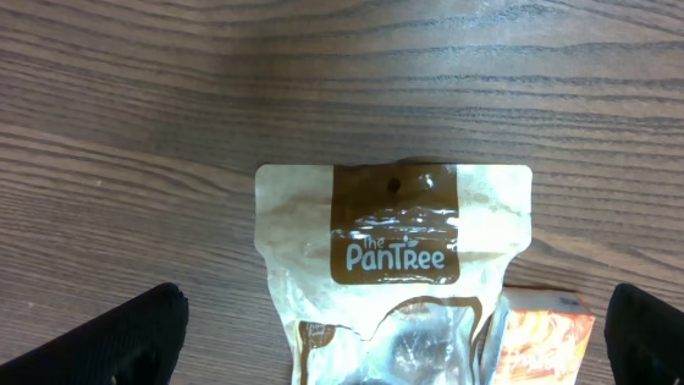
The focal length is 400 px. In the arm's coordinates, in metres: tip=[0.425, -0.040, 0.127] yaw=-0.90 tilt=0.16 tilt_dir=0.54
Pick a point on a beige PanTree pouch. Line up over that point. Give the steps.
Beige PanTree pouch: at (390, 240)
Going straight down, the gripper lands at: (384, 158)
Gap right in the picture ≈ 0.003 m
Gap up in the picture ≈ -0.039 m
Picture right, in the arm's axes = (cos(yaw), sin(yaw)) = (cos(-0.90), sin(-0.90)) = (0.622, -0.783)
Picture up, in the arm's axes = (-sin(yaw), cos(yaw)) = (0.783, 0.622)
Move = gap right · picture right + gap up · picture up = 0.003 · (0.622, -0.783) + (-0.039) · (0.783, 0.622) = (-0.029, -0.027) m
Goal = tip + move = (0.425, -0.040) + (-0.029, -0.027) = (0.396, -0.067) m
Length of the move = √((-0.029)² + (-0.027)²) = 0.040 m
Already lined up (within 0.02 m)? 0.040 ≥ 0.02, so no
